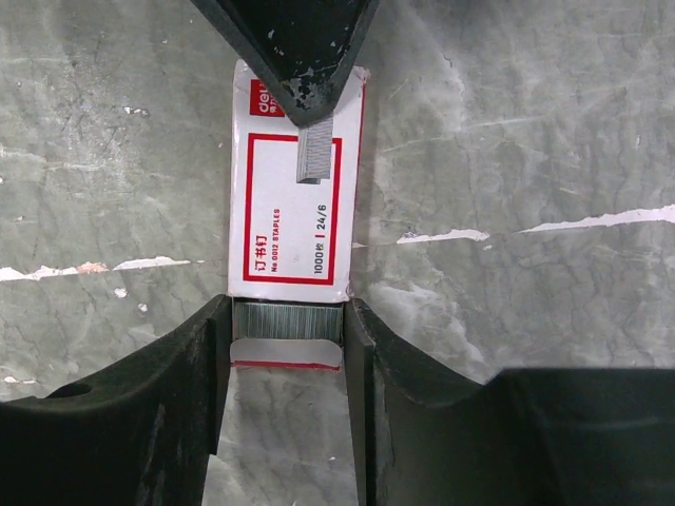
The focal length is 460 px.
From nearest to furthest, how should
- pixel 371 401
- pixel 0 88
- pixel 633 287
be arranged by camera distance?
pixel 371 401 < pixel 0 88 < pixel 633 287

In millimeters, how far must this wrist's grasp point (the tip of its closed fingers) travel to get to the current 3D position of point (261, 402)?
37

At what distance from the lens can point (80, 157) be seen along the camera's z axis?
0.140 m

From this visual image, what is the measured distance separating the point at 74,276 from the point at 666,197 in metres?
0.199

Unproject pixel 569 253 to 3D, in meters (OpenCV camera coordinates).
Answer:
(0.078, 0.000, 0.159)

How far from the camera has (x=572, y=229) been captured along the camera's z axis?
0.519ft

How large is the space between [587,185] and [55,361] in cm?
18.9

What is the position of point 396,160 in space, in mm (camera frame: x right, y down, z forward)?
(19, -30, 149)

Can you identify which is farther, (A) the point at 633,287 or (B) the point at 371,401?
(A) the point at 633,287

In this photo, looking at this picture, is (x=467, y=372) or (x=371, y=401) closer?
(x=371, y=401)

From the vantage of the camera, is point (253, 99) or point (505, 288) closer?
point (253, 99)

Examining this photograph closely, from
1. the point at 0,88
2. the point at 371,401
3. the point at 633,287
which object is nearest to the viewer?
the point at 371,401

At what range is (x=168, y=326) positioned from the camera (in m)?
0.151

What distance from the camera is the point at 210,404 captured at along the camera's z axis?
10.7 centimetres

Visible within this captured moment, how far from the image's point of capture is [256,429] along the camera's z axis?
16.0cm

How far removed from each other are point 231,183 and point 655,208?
14.1 cm

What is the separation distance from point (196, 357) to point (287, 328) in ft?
0.189

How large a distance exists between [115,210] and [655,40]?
18.1 cm

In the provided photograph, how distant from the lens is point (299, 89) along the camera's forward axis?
0.121 meters

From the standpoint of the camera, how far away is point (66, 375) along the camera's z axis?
150 millimetres

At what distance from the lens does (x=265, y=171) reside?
0.463 feet

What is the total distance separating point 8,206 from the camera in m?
0.140

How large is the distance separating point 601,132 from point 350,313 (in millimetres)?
103

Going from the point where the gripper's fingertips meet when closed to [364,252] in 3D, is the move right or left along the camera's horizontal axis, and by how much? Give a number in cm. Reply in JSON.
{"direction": "right", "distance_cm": 2.5}

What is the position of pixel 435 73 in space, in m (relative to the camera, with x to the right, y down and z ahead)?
(0.031, -0.057, 0.146)

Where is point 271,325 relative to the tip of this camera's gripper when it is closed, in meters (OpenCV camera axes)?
(-0.006, 0.006, 0.002)

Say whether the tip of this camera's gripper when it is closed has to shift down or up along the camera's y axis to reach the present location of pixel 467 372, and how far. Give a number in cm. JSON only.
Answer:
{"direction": "down", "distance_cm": 2.4}
